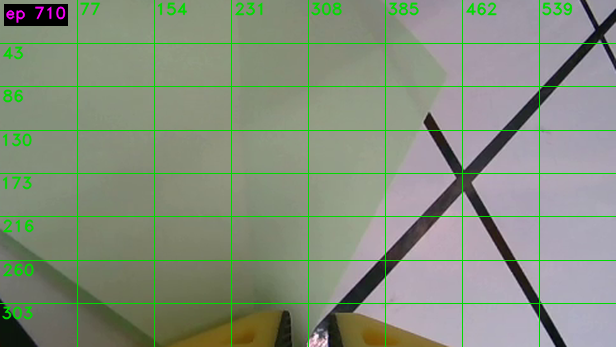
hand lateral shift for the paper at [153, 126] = Left 3 centimeters
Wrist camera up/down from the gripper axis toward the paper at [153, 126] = Up
